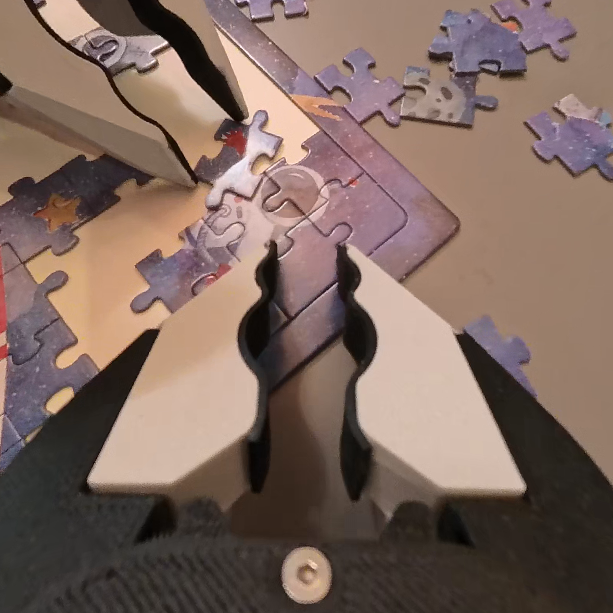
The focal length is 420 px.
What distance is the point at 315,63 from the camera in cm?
18.2

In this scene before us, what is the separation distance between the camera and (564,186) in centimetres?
16.8

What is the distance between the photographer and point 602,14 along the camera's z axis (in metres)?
0.190

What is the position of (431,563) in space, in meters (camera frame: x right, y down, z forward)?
(0.015, 0.031, 0.053)

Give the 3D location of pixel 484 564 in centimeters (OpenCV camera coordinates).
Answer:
(2.2, 3.1, 5.3)

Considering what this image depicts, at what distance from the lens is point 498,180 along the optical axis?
0.169 m

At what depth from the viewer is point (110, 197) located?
16.4cm

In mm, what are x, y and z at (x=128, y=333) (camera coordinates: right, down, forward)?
(-65, 9, 152)

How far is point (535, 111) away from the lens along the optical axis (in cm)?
17.6

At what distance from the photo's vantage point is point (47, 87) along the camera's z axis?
118 millimetres

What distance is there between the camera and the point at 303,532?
13.7 cm

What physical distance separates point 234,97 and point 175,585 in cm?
16.0

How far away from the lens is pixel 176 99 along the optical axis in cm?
17.6
